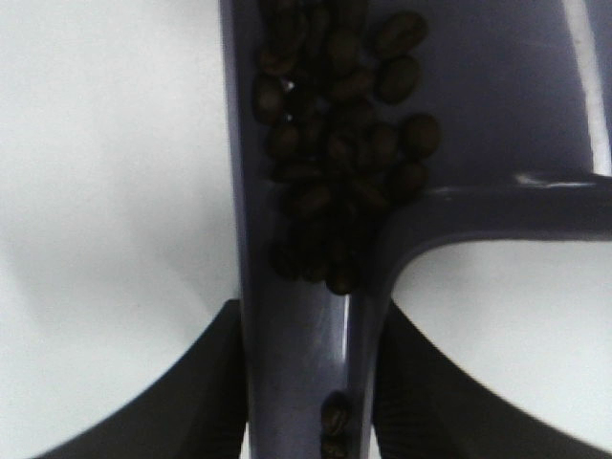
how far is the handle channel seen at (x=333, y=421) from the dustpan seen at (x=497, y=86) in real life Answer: approximately 3.9 inches
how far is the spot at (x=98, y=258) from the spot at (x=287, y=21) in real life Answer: approximately 3.1 inches
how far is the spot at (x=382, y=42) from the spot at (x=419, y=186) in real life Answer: approximately 1.3 inches
